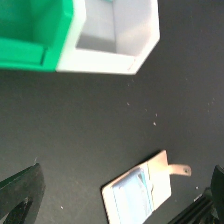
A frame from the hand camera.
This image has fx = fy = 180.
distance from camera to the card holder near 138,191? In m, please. roughly 0.312m
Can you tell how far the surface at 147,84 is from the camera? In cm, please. roughly 33.7cm
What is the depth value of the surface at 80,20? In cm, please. roughly 16.7cm
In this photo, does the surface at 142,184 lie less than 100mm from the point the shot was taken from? no
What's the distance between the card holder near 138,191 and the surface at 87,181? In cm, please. roughly 10.3cm
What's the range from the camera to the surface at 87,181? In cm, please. roughly 26.1cm
